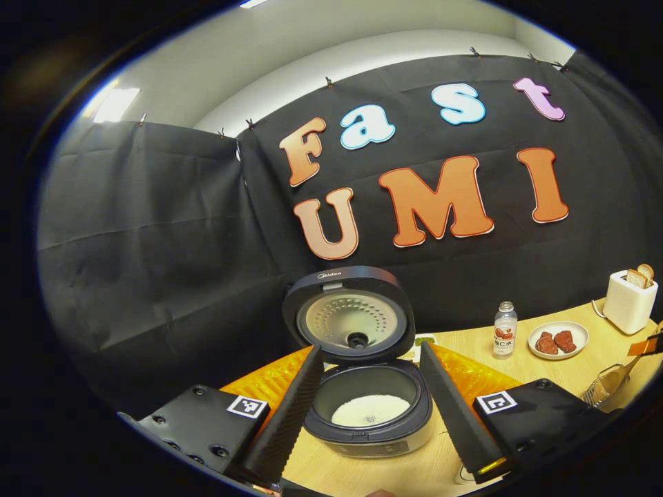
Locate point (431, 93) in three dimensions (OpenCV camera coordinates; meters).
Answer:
(0.374, -0.731, 0.618)

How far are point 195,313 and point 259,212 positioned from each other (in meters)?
0.712

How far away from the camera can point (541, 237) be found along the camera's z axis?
49.4 cm

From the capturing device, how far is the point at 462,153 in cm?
61.0

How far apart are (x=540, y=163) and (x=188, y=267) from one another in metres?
1.425

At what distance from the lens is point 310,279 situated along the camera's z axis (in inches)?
14.59

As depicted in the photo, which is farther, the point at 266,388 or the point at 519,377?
the point at 519,377

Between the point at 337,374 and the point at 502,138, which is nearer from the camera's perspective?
the point at 337,374

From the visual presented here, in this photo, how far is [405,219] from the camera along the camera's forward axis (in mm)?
771

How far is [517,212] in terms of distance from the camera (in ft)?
1.772

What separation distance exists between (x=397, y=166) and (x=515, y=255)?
1.892 ft

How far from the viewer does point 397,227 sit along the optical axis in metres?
0.795

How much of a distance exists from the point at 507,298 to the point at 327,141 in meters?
1.066

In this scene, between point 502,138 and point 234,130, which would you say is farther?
point 234,130

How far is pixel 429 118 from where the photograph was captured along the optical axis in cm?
65.0

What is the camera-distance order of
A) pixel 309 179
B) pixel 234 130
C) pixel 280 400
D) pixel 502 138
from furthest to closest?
1. pixel 234 130
2. pixel 309 179
3. pixel 502 138
4. pixel 280 400

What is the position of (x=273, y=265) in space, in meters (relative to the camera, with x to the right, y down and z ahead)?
(-0.319, 0.104, 1.182)

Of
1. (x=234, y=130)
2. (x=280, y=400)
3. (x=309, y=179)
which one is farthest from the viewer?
(x=234, y=130)

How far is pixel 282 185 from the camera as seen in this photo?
107.9cm

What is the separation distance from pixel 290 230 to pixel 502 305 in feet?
3.285

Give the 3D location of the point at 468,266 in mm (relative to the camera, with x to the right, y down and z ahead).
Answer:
(484, 71, 672)

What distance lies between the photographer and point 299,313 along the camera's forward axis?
15.41 inches

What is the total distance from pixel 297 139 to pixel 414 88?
0.637m
